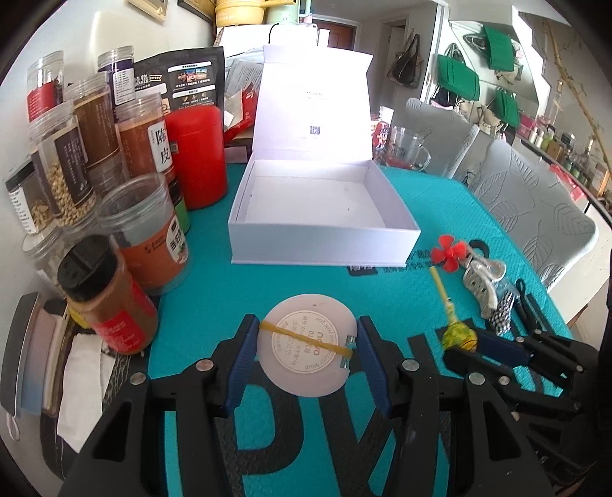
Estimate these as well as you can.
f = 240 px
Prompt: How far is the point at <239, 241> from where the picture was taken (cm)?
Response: 24.6 cm

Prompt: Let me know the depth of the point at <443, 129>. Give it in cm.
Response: 72.0 cm

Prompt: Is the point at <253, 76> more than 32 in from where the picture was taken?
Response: no

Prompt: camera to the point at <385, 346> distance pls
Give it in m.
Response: 0.090 m

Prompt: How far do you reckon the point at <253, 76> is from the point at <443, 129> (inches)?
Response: 29.3 in

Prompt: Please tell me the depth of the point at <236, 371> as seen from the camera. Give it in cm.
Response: 7.9 cm

